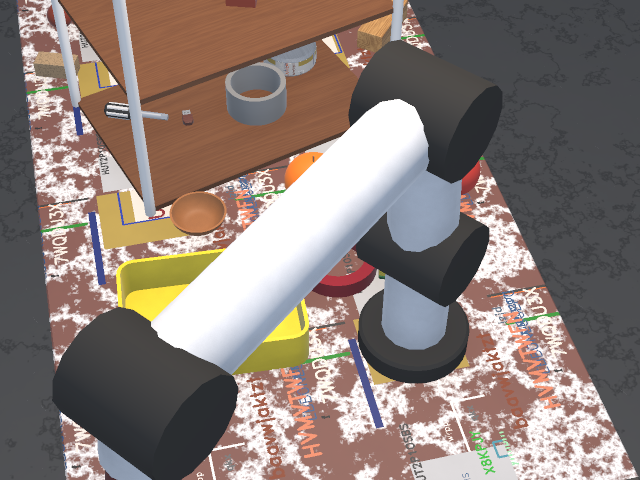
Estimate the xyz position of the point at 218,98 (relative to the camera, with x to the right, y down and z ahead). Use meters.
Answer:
(-0.157, -0.219, 1.778)

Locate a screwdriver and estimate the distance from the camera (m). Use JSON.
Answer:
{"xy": [124, 113], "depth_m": 1.729}

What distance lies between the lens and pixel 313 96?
1.783 meters

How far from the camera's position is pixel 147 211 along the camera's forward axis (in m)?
1.613

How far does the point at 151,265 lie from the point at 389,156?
51.3cm

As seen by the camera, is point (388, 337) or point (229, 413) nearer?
point (229, 413)

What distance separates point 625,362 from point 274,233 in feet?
5.255

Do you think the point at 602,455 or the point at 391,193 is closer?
the point at 391,193

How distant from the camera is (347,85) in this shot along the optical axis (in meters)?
1.801

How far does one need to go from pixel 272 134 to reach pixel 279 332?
0.370 meters

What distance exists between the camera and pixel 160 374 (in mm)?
928

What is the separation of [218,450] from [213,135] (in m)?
0.543

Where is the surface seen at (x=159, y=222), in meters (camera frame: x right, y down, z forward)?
(-0.226, -0.025, 1.613)

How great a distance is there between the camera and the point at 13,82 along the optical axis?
3.045 m

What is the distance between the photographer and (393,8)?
5.282 feet

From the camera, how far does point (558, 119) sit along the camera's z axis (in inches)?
116.60

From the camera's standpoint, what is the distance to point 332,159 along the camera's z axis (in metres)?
1.078

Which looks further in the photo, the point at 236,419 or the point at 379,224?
the point at 236,419

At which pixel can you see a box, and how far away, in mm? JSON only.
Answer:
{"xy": [52, 65], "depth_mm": 1802}
